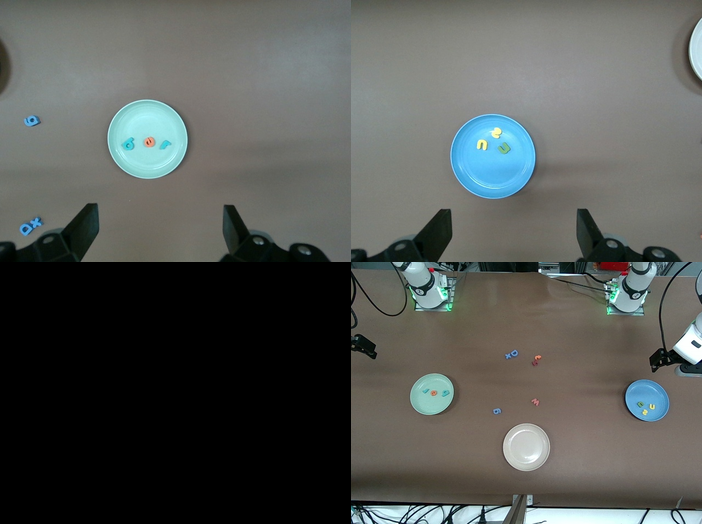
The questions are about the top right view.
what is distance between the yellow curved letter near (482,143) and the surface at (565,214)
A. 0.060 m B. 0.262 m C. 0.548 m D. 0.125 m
B
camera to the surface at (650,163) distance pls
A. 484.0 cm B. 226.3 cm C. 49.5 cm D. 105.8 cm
C
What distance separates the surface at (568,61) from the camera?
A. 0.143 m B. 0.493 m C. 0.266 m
B
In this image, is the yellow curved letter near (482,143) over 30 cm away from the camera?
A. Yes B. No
A
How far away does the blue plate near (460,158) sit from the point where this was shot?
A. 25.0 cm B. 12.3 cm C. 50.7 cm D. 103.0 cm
C
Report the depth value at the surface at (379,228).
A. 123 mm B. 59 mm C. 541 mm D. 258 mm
C
